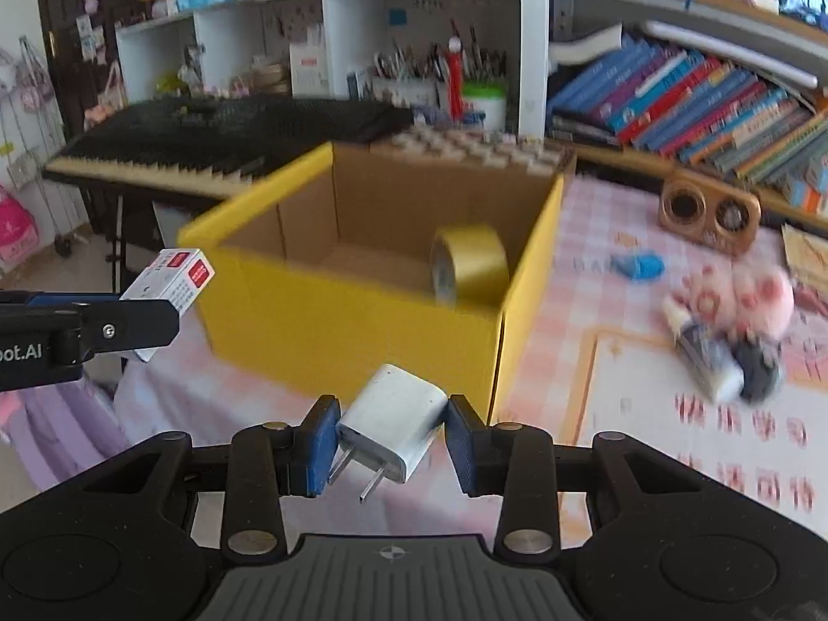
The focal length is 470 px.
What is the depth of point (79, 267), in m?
2.007
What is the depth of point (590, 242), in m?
0.519
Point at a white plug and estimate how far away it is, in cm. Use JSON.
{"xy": [387, 431], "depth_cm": 13.0}
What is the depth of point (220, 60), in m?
1.053
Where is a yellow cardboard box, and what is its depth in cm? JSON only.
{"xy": [317, 294], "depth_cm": 27.8}
